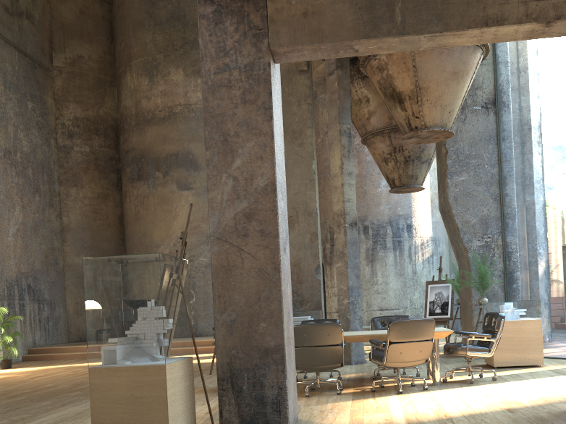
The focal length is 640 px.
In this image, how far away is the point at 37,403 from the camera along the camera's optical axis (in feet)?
26.8

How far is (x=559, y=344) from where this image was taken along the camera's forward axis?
1012 inches

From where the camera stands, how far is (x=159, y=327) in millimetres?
28915

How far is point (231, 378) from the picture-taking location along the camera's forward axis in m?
5.40

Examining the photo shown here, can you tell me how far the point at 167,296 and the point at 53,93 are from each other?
110 ft

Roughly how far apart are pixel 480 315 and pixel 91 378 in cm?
786

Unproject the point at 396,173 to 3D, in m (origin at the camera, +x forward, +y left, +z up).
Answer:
(14.60, -2.56, 0.85)

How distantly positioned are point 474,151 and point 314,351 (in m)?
6.04

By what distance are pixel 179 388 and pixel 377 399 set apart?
290cm

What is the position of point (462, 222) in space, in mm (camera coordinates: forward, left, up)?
(11662, -3283, -196)

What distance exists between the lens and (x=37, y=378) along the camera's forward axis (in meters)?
11.7

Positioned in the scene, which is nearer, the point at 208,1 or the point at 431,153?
the point at 208,1

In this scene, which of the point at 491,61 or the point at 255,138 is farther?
the point at 491,61

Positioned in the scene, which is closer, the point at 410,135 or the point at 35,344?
the point at 410,135

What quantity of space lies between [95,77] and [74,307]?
752 cm

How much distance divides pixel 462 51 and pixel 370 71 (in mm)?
1421

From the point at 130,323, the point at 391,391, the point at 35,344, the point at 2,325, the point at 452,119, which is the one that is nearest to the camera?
the point at 391,391

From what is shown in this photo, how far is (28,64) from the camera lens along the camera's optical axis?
63.8 ft

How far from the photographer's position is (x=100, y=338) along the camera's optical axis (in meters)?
44.1

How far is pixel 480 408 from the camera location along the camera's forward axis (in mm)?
6018

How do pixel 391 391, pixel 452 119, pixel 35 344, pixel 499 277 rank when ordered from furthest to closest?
pixel 35 344 → pixel 499 277 → pixel 452 119 → pixel 391 391

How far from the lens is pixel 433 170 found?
19.8 metres

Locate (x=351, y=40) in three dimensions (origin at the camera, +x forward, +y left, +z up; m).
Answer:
(5.68, -0.58, 1.43)
